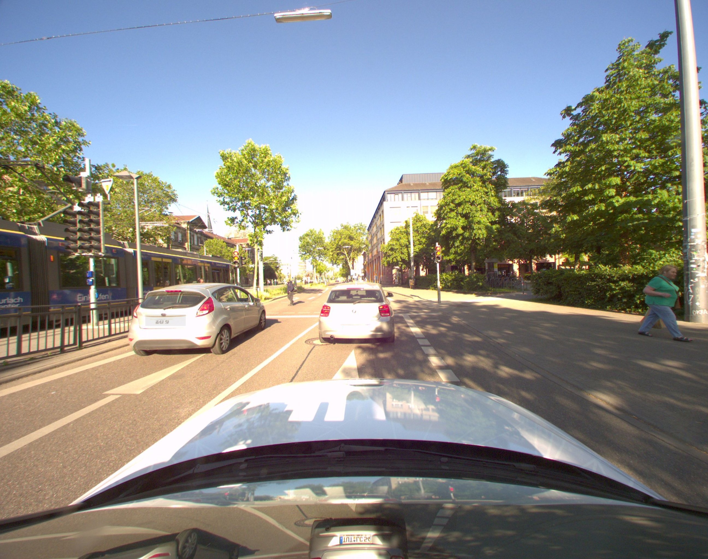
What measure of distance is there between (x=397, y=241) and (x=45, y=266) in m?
32.4

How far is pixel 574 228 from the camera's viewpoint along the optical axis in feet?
39.5

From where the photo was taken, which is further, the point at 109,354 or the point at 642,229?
the point at 642,229

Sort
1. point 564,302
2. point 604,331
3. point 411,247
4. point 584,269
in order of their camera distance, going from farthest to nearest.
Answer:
point 411,247, point 564,302, point 584,269, point 604,331

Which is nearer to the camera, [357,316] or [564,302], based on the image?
[357,316]

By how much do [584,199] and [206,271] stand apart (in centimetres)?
2092

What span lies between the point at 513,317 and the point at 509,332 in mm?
2649

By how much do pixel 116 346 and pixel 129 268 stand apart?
763cm

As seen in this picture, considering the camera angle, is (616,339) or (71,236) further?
(71,236)

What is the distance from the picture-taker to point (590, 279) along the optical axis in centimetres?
1044

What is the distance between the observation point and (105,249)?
8.44 m

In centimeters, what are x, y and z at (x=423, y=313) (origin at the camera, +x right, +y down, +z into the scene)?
(272, 147, 1112)

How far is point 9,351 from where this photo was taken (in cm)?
543

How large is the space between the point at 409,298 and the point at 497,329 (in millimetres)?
12532

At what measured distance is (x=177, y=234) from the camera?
209 ft

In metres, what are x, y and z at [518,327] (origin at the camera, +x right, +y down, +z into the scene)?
(4.36, 1.36, 7.26)

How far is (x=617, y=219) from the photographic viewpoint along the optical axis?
9965 millimetres

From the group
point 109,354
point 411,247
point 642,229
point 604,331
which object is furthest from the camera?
point 411,247

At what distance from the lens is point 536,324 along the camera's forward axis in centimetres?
777

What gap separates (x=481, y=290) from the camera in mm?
19692

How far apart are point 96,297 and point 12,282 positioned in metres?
1.76

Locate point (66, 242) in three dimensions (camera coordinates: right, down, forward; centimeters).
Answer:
(-997, -120, 904)

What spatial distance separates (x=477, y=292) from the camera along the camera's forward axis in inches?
737
